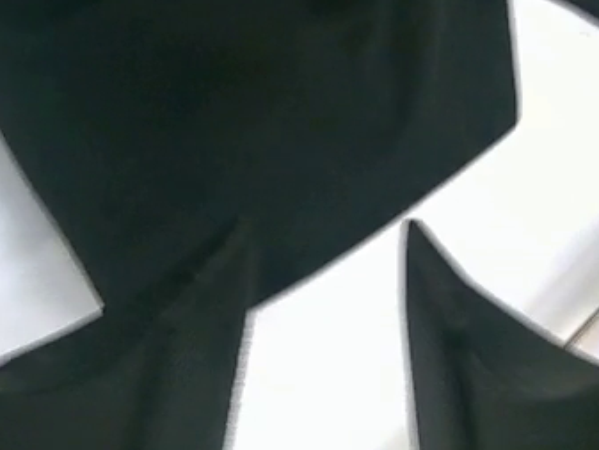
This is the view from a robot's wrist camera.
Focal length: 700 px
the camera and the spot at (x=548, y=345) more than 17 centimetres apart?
nope
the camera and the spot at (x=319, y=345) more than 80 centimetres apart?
nope
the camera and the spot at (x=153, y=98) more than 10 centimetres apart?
yep
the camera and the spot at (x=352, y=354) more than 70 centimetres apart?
nope
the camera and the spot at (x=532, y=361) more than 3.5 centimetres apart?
yep
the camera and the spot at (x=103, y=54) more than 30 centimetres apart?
nope
